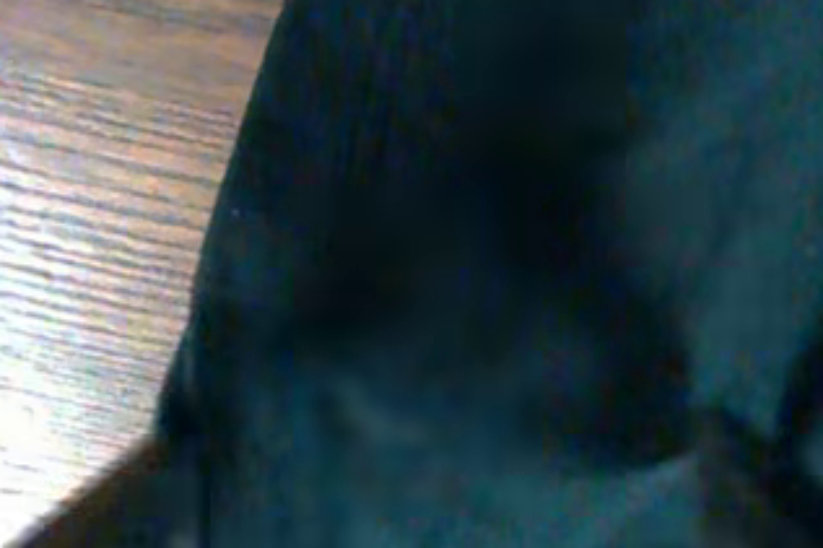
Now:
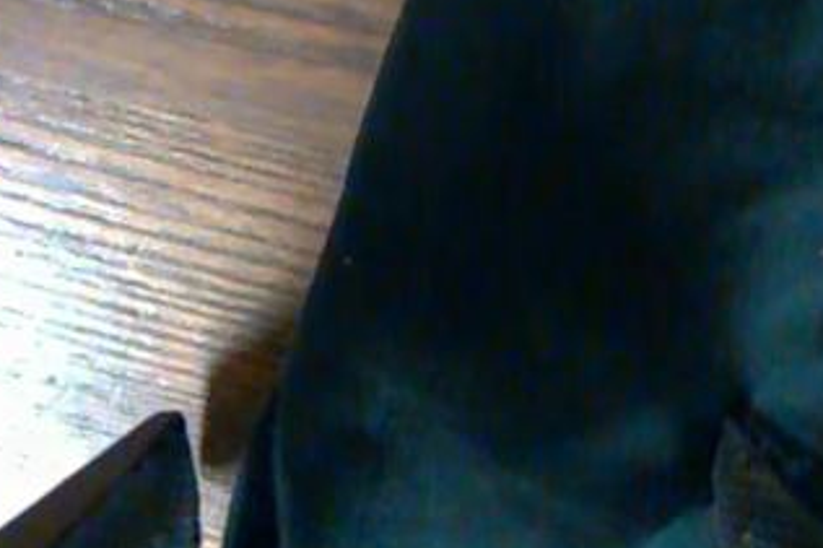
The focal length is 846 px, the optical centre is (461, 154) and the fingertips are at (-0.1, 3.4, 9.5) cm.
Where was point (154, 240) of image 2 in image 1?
[65, 203]
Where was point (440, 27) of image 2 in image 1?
out of view
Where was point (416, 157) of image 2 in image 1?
[310, 116]
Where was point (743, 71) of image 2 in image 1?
[601, 34]
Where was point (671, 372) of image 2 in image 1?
[561, 311]
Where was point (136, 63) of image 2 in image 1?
[40, 34]
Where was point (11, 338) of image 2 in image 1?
out of view
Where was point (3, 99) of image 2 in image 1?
out of view
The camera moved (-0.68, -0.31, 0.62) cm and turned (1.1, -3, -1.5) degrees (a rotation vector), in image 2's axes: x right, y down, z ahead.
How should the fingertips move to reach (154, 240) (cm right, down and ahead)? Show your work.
Match in image 1: (65, 203)
Lens distortion: small
Corrected for the turn = (65, 203) rotated by (-1.1, 3, 1.5) degrees = (116, 208)
Shift in x = 116 - 154 = -38 px
Pixels from centre = 116 - 461 = -345 px
Depth = (focal length * move right - pixels from centre * move ahead) / shift = (846 * (-0.68) - (-345) * 0.62) / (-38) = (-575.28 - (-213.9)) / (-38) = -361.38 / (-38) = 9.5 cm
Right of the camera = (x - centre x) * depth / focal length = (154 - 461) * 9.5 / 846 = -3.4 cm
Down from the camera = (y - centre y) * depth / focal length = (240 - 154) * 9.5 / 846 = 1.0 cm
Offset = (right, down, depth) - fingertips = (-3.4, 1.0, 9.5) - (-0.1, 3.4, 9.5) = (-3.3, -2.4, 0.0) cm
Between the fingers? no
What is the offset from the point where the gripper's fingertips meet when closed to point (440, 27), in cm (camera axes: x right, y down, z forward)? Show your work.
Match in image 1: out of view, so can't triangulate
Depth ~ 8.7 cm
Right of the camera = (x - centre x) * depth / focal length = (440 - 461) * 8.7 / 846 = -0.2 cm
Down from the camera = (y - centre y) * depth / focal length = (27 - 154) * 8.7 / 846 = -1.3 cm
Offset = (right, down, depth) - fingertips = (-0.2, -1.3, 8.7) - (-0.1, 3.4, 9.5) = (-0.1, -4.7, -0.8) cm
Between the fingers? no
